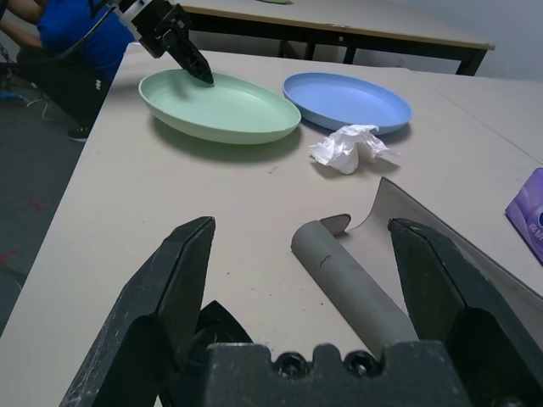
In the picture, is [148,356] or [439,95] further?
[439,95]

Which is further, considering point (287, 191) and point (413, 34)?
point (413, 34)

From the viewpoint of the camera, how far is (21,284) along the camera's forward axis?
33.3 cm

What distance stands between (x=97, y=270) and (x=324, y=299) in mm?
151

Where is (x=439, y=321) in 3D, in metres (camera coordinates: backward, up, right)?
(-0.086, -0.031, 0.044)

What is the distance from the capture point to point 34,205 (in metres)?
1.269

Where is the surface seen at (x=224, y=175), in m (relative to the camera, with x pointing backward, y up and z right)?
(-0.321, 0.024, -0.041)

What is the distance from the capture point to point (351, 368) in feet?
0.193

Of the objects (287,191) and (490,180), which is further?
(490,180)

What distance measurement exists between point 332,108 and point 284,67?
18.3 centimetres

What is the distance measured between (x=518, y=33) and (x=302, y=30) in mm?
1011

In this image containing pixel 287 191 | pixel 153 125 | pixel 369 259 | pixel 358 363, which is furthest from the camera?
pixel 153 125

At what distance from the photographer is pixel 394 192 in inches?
10.51

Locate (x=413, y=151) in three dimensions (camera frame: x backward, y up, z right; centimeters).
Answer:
(-43.5, 6.4, 18.9)

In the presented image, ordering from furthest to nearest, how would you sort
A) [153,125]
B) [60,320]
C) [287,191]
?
[153,125] → [287,191] → [60,320]

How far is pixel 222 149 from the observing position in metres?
0.358

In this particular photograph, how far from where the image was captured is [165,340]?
0.079m

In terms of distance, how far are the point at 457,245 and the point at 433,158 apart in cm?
22.8

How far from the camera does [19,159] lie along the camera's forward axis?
146.5 centimetres

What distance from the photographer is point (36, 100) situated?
1.888m

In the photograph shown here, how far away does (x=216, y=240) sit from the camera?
0.254m

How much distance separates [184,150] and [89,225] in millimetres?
131

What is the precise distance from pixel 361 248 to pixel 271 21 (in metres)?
0.916
